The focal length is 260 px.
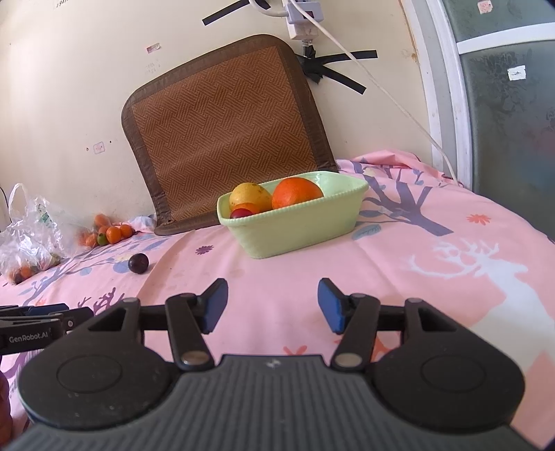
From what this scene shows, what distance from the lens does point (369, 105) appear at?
1.508 feet

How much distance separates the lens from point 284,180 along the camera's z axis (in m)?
0.317

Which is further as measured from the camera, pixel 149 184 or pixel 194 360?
pixel 149 184

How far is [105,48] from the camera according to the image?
1.295 ft

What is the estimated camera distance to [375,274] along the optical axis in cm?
20.1

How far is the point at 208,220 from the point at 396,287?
347 mm

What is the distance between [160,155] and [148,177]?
2.26 inches

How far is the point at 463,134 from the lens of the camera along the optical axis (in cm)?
36.1

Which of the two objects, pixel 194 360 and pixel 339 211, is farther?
pixel 339 211

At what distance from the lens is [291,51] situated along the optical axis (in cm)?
41.2

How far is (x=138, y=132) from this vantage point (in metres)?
0.465

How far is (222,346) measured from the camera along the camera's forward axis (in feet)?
0.538

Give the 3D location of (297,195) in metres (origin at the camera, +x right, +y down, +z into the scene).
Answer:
(0.027, -0.032, 0.290)

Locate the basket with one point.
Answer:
(295,226)

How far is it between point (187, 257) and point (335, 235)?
0.605 feet

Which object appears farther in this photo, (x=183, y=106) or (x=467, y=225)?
(x=183, y=106)

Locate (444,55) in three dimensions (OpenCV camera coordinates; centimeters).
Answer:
(33.6, -33.0, 34.1)

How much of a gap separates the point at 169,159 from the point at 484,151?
613 millimetres
